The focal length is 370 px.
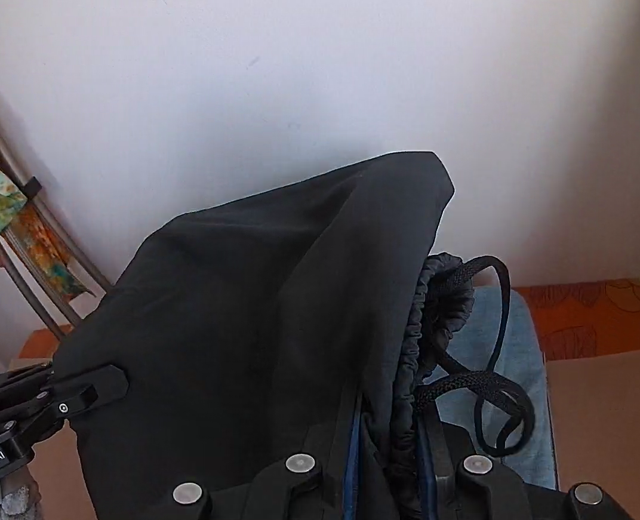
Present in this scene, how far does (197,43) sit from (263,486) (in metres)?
0.26

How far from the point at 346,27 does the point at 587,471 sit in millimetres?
311

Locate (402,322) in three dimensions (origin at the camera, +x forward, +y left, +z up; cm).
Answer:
(10.9, -2.5, -1.9)

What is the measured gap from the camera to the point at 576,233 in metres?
0.23

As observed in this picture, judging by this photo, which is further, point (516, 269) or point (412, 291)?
point (516, 269)

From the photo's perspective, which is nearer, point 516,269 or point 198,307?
point 198,307

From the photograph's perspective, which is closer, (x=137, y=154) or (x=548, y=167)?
(x=548, y=167)

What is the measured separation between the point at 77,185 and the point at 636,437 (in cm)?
54.5

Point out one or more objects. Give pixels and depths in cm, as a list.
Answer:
- folded blue garment [521, 356]: 19.9 cm
- peach bed cover [588, 319]: 23.4 cm

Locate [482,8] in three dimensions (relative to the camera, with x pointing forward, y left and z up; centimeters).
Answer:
(15.8, -8.4, 14.8)

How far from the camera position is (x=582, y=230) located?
0.755 ft

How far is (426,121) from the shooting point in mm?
217

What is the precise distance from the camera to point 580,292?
257 millimetres

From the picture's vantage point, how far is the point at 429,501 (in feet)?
0.20

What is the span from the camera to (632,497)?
0.403 feet

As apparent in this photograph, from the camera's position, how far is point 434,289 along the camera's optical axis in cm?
12.8

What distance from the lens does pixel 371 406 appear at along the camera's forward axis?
0.10 metres

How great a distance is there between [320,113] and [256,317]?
0.455ft
